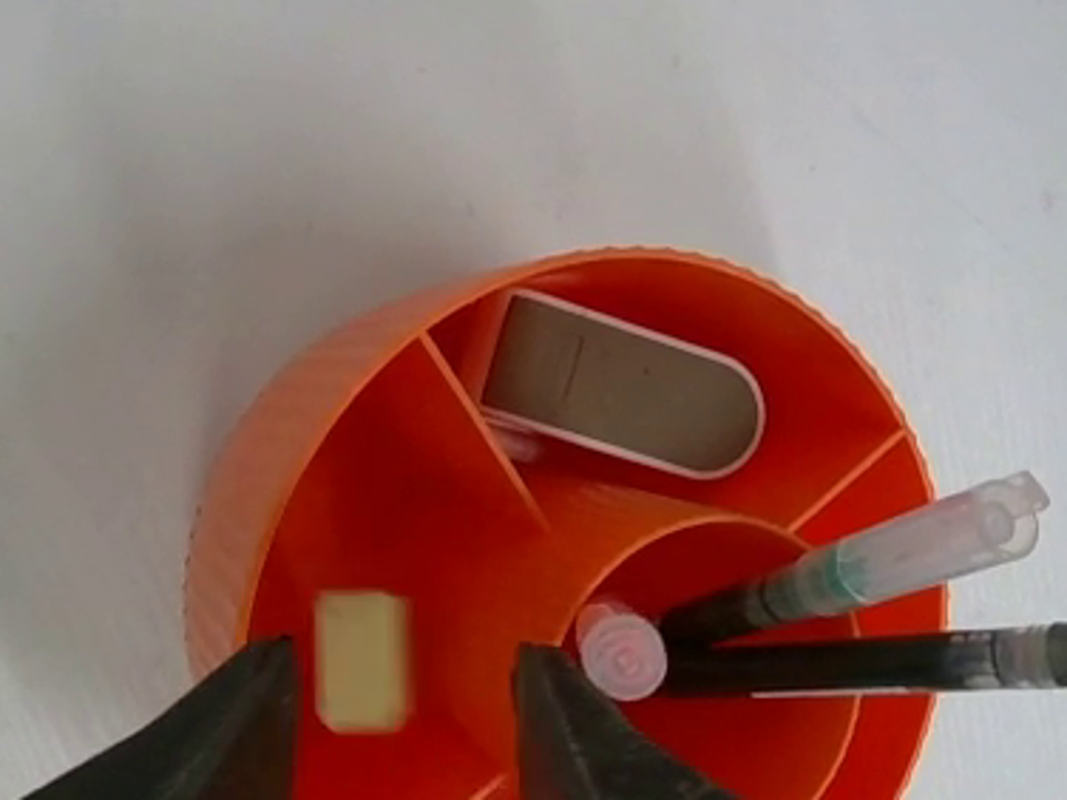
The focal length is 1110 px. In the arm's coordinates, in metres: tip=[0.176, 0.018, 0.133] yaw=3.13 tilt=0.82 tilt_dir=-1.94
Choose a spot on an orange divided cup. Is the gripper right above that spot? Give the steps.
Orange divided cup: at (361, 475)
Where the gripper would land: (238, 535)
Error right in the picture ≈ 0.023 m
Error up in the picture ≈ 0.015 m
Picture right, in the arm's axes = (cos(yaw), sin(yaw)) = (cos(3.13), sin(3.13)) = (-1.000, 0.012)
Picture up, in the arm's axes = (-sin(yaw), cos(yaw)) = (-0.012, -1.000)
Move = error right × picture right + error up × picture up = 0.023 × (-1.000, 0.012) + 0.015 × (-0.012, -1.000) = (-0.023, -0.015) m
Target = tip + move = (0.176, 0.018) + (-0.023, -0.015) = (0.153, 0.003) m
Length of the move = √((-0.023)² + (-0.015)²) = 0.027 m
Lined up (within 0.02 m)? 0.027 ≥ 0.02, so no
